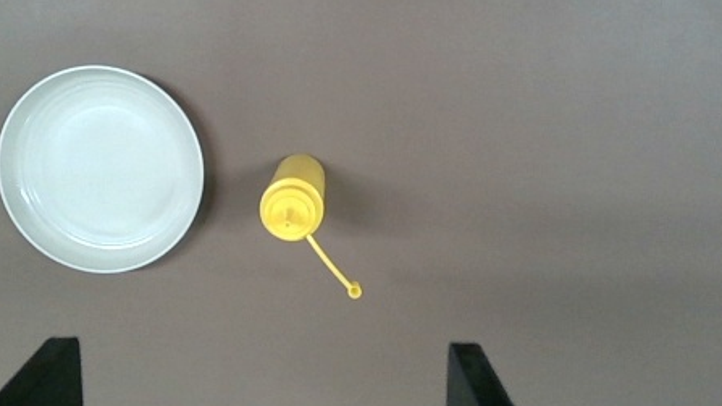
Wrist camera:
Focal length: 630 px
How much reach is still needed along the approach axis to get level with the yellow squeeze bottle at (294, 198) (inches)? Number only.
11.2
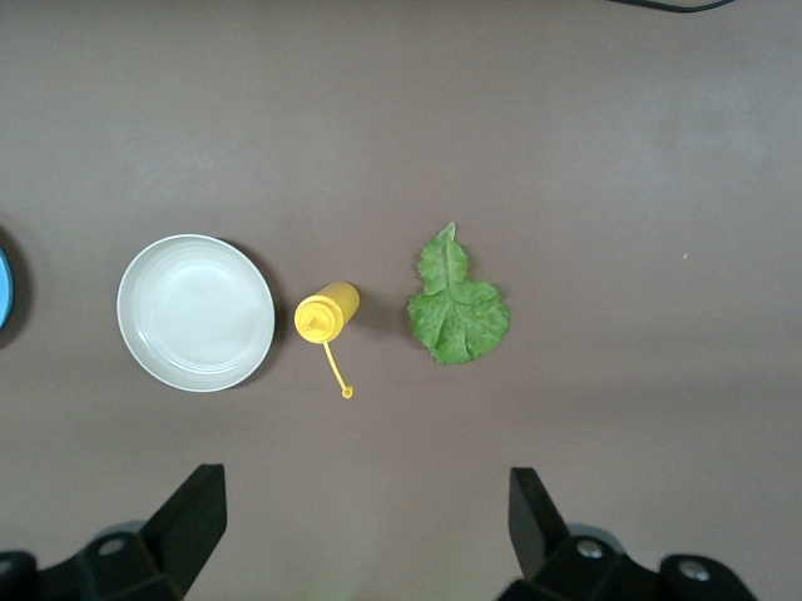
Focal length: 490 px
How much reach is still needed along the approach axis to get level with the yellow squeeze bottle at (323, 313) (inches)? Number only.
11.5
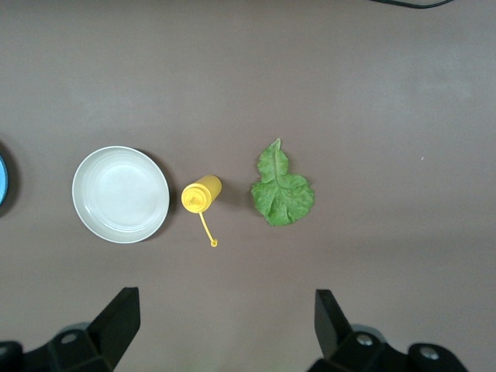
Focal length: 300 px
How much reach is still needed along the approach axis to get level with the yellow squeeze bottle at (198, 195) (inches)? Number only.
11.6
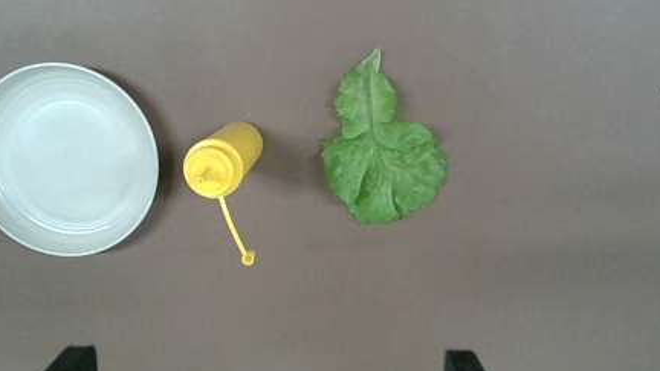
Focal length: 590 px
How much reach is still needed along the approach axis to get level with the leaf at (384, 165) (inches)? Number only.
16.5
